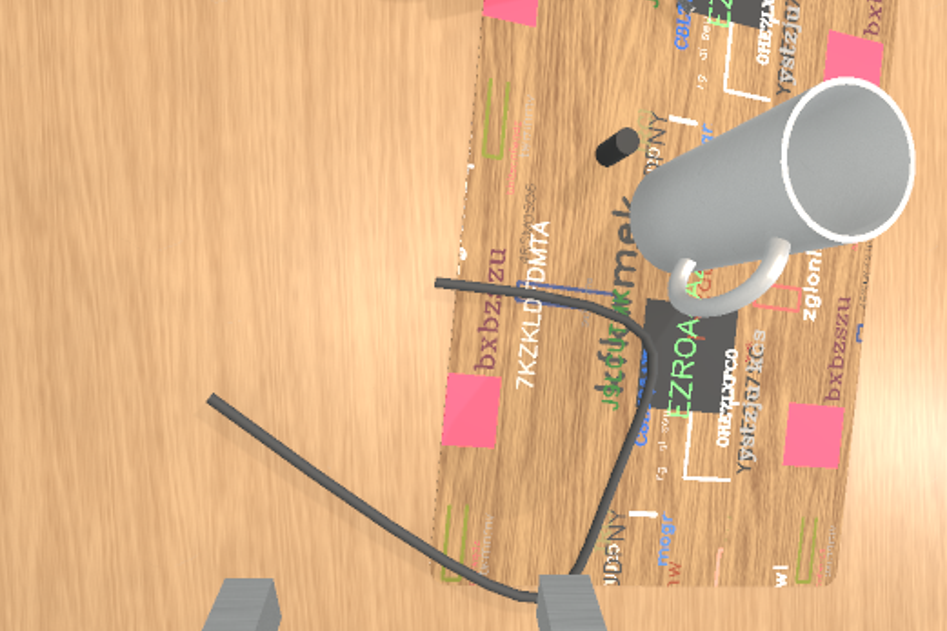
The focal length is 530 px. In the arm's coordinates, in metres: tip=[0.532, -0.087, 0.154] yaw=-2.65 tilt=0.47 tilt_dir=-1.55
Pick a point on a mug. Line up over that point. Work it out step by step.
Mug: at (755, 197)
Where the gripper would land: (357, 447)
Offset right in the image ≈ 0.177 m
Offset up in the image ≈ 0.123 m
Image right, in the arm's axes = (cos(yaw), sin(yaw)) = (cos(-2.65), sin(-2.65)) = (-0.882, -0.472)
Image up, in the arm's axes = (-sin(yaw), cos(yaw)) = (0.472, -0.882)
Move = offset right * image right + offset up * image up = 0.177 * (-0.882, -0.472) + 0.123 * (0.472, -0.882) = (-0.098, -0.192) m
Target = tip + move = (0.532, -0.087) + (-0.098, -0.192) = (0.434, -0.279) m
Length of the move = sqrt((-0.098)^2 + (-0.192)^2) = 0.216 m
Lined up before the move (within 0.02 m)? 0.216 >= 0.02, so no
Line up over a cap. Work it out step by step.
Cap: at (617, 148)
Where the gripper would land: (357, 447)
Offset right in the image ≈ 0.153 m
Offset up in the image ≈ 0.170 m
Image right, in the arm's axes = (cos(yaw), sin(yaw)) = (cos(-2.65), sin(-2.65)) = (-0.882, -0.472)
Image up, in the arm's axes = (-sin(yaw), cos(yaw)) = (0.472, -0.882)
Move = offset right * image right + offset up * image up = 0.153 * (-0.882, -0.472) + 0.170 * (0.472, -0.882) = (-0.055, -0.222) m
Target = tip + move = (0.532, -0.087) + (-0.055, -0.222) = (0.477, -0.309) m
Length of the move = sqrt((-0.055)^2 + (-0.222)^2) = 0.229 m
Lined up before the move (within 0.02 m)? 0.229 >= 0.02, so no
